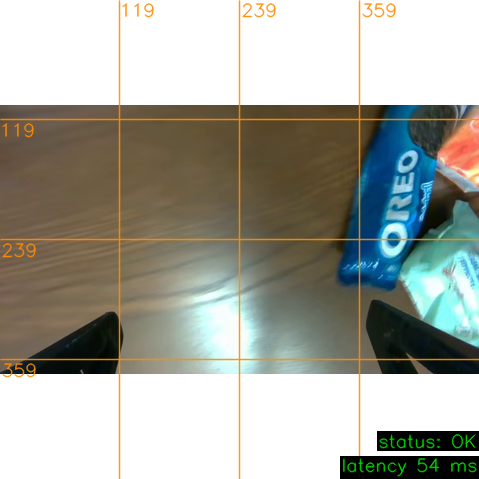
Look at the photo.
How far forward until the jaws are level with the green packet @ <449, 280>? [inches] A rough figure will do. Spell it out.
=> Four inches
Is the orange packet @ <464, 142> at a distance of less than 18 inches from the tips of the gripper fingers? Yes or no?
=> Yes
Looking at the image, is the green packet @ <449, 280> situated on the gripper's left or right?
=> Right
